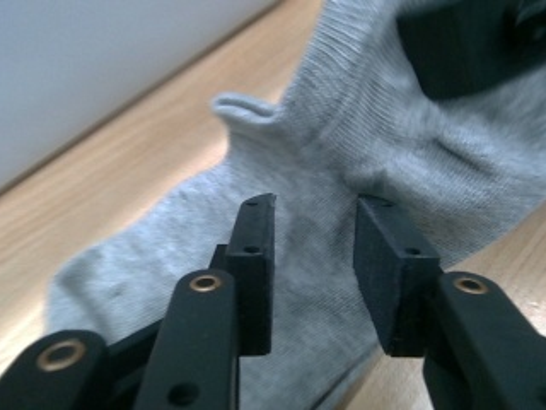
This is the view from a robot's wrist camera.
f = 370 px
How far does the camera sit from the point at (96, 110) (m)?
Looks like 0.14 m.
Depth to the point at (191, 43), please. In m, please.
It's about 0.16 m away.
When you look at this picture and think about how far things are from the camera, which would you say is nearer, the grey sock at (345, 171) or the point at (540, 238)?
It looks like the grey sock at (345, 171) is nearer.
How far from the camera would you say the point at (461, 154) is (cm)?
Approximately 8 cm.
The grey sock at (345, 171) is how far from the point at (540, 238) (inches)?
My estimate is 3 in.
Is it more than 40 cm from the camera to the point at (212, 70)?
No.
